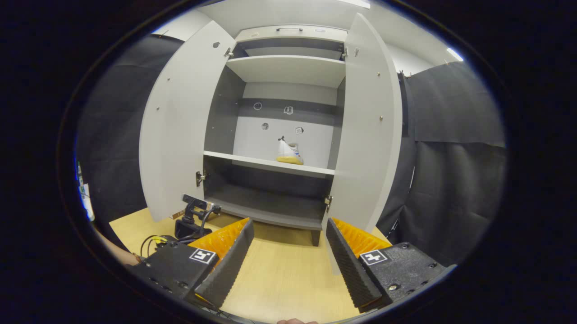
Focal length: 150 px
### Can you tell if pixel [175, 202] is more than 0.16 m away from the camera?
yes

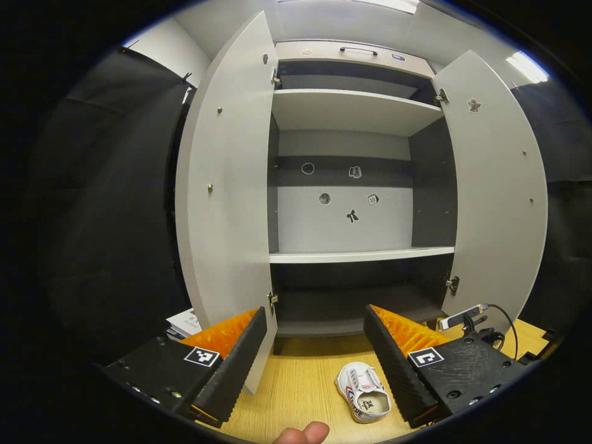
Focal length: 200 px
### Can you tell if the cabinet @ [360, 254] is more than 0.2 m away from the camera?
yes

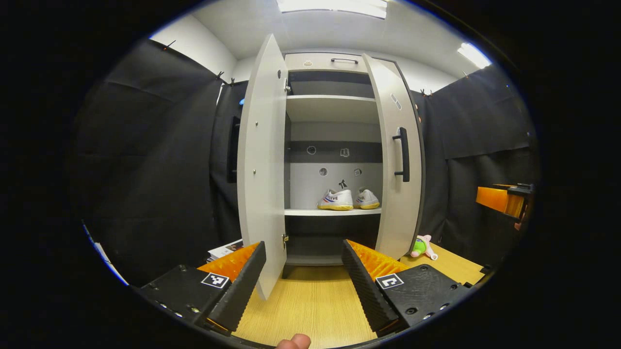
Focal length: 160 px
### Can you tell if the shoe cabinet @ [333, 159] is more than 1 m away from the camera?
no

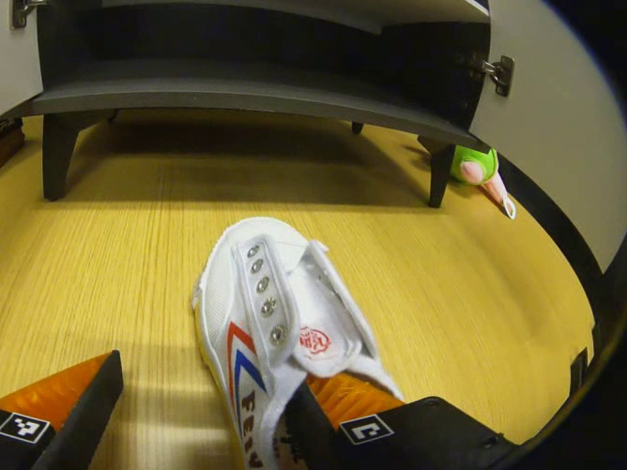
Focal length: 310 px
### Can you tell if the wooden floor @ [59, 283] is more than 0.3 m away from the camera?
no

